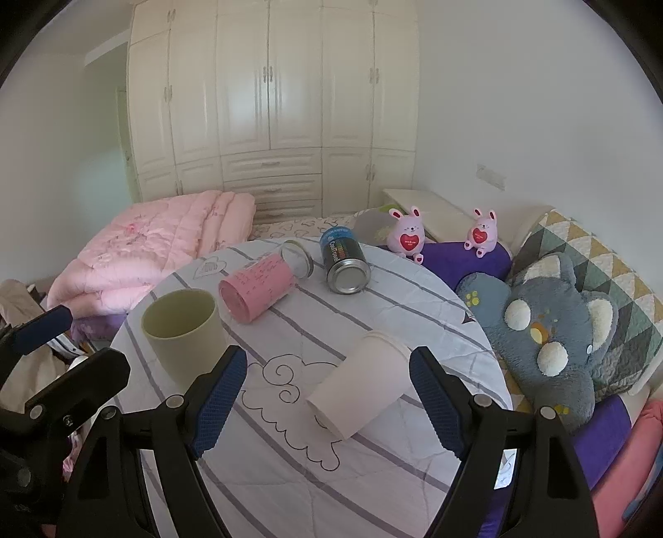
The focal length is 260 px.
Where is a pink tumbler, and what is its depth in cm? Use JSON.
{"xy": [259, 284], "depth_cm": 32.3}
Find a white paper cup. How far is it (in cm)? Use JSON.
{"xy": [371, 378], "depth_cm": 20.9}
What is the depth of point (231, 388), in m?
0.097
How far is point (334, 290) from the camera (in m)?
0.385
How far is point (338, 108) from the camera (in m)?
1.624
